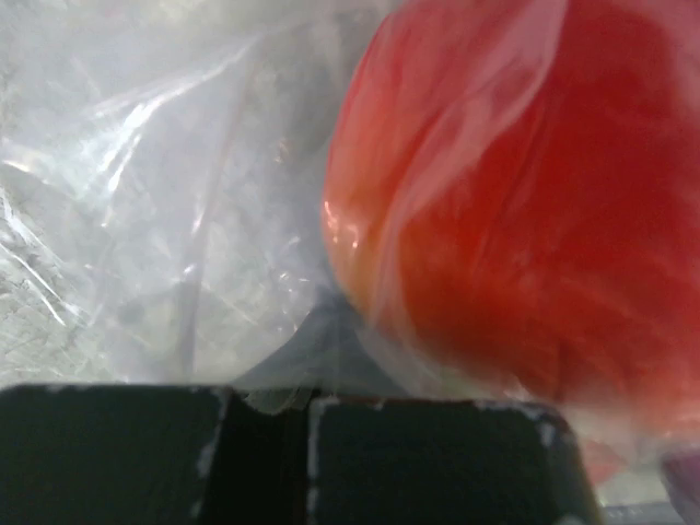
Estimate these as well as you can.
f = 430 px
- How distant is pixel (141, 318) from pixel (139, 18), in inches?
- roughly 4.2 inches
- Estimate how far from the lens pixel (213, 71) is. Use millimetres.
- roughly 100 millimetres
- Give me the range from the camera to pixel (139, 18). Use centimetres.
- roughly 9.3 centimetres
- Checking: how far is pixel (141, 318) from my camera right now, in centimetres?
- roughly 16.2 centimetres
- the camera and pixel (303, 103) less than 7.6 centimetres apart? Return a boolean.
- false
